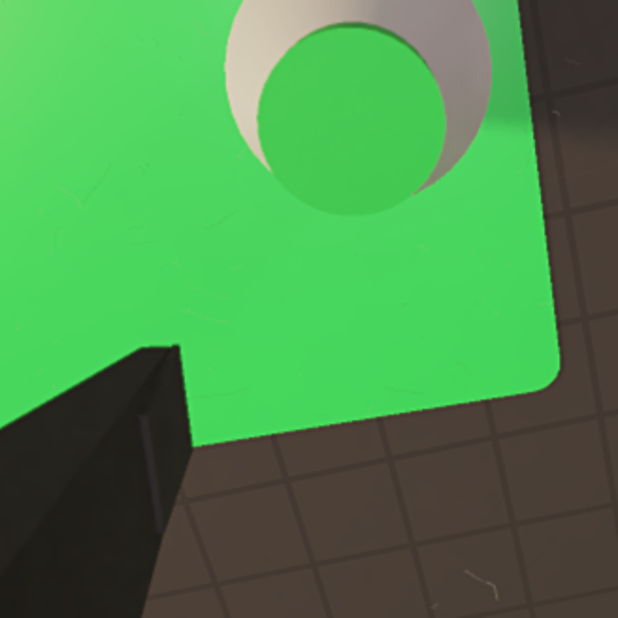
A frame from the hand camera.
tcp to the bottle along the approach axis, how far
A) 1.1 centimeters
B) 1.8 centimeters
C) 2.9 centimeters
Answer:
C)
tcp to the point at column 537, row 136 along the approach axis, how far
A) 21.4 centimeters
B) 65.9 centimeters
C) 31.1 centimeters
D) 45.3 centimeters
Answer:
A)
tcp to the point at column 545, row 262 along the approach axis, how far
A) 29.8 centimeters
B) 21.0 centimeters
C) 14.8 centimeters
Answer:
B)
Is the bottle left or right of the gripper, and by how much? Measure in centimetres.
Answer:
Left: 1.4 centimeters
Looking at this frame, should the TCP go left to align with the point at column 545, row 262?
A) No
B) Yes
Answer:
A)
